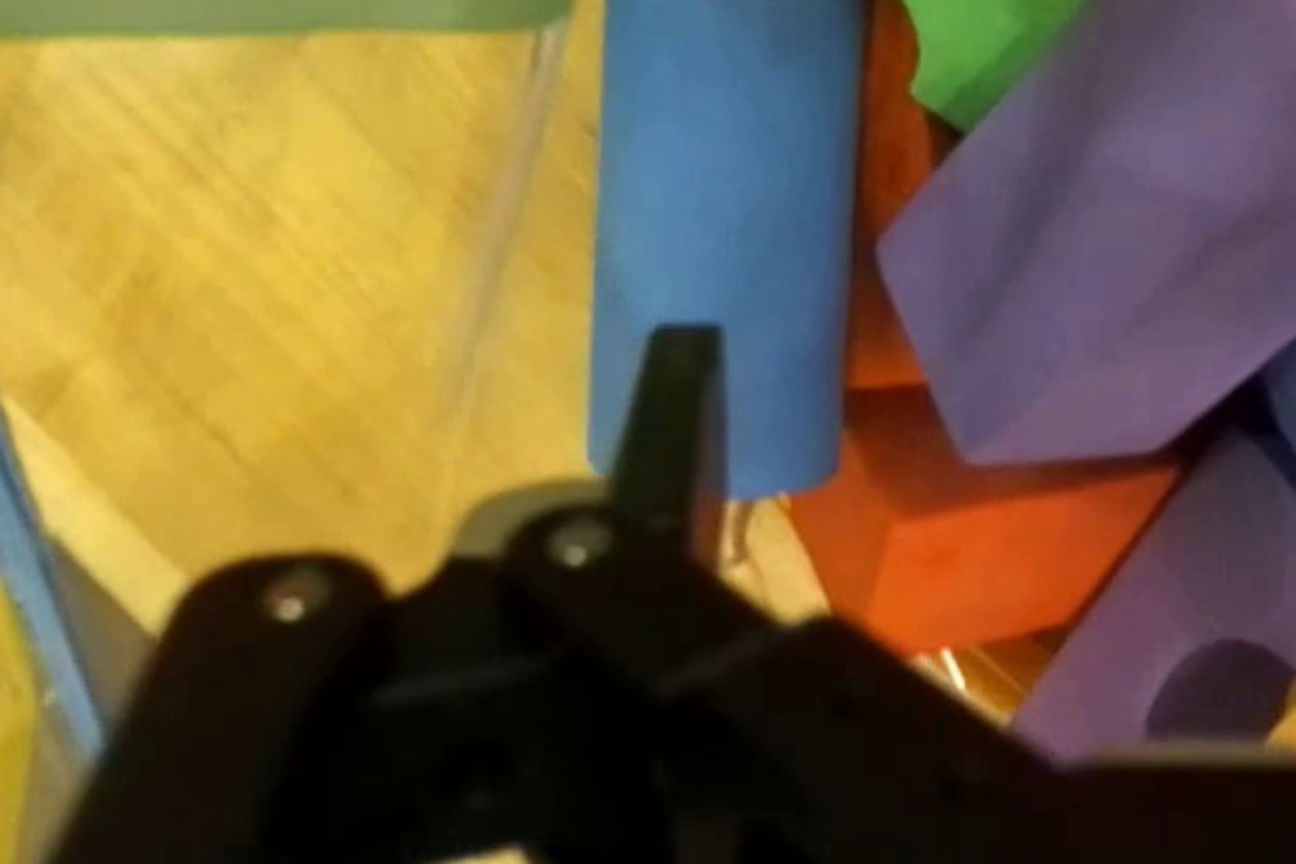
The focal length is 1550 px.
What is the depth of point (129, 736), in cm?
9.2
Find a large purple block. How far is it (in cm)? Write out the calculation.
Pixel: (1225, 618)
Endpoints: (1118, 571), (1277, 713)
Apparent span = √((1277 − 1118)² + (713 − 571)²) = 213 px
True span ≈ 3.5 cm
Distance = focal length × true span ÷ apparent span = 1550 × 3.5 ÷ 213 = 25.5 cm
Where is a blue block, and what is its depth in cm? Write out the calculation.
Pixel: (728, 24)
Endpoints: (599, 215), (849, 232)
Apparent span = √((849 − 599)² + (232 − 215)²) = 251 px
True span ≈ 3.6 cm
Distance = focal length × true span ÷ apparent span = 1550 × 3.6 ÷ 251 = 22.2 cm
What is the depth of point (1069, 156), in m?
0.19
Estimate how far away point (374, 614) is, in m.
0.10
